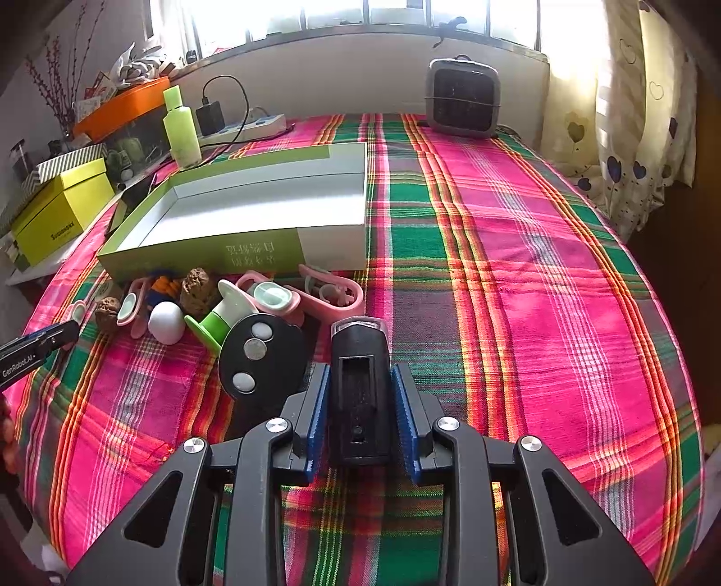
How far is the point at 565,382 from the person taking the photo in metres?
0.115

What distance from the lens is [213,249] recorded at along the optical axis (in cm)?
16.3

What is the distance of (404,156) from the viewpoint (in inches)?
11.74

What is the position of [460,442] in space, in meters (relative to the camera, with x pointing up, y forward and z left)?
(-0.039, 0.067, -0.029)

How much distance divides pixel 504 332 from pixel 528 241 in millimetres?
100

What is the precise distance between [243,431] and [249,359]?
3.6cm

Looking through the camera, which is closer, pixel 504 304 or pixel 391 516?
pixel 391 516

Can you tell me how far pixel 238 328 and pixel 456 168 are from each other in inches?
11.02

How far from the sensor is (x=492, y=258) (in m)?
0.178

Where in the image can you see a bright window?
(360,13)

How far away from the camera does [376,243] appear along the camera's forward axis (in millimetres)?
192

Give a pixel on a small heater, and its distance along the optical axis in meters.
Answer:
(463, 97), 0.314 meters

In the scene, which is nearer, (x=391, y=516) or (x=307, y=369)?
(x=391, y=516)

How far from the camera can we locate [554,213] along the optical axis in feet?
0.717

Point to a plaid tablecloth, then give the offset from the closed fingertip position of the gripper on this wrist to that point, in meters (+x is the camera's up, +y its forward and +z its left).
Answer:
[518, 253], offset (0.073, 0.051, -0.119)

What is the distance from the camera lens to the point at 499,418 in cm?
11.0

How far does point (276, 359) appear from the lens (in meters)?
0.122

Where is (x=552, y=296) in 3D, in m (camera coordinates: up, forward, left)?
(0.004, 0.153, -0.130)

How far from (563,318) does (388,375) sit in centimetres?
12.3

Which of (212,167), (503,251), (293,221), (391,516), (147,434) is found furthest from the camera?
(212,167)
